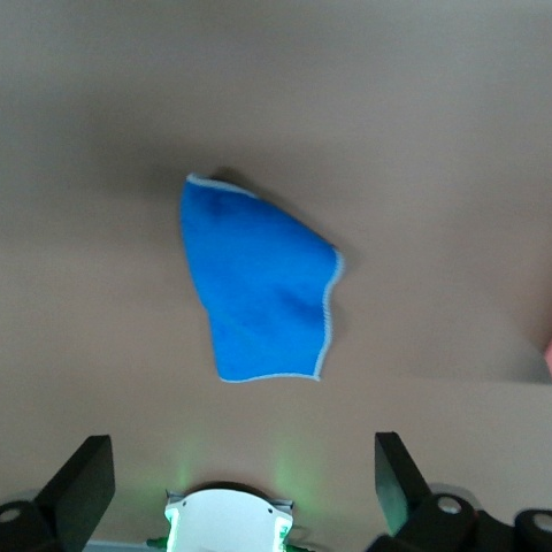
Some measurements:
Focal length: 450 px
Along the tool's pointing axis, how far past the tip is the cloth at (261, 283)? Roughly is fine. 9 in
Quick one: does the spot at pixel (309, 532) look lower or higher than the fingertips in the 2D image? lower
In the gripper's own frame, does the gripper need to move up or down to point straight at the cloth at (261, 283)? up
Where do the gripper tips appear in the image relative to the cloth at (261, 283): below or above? below
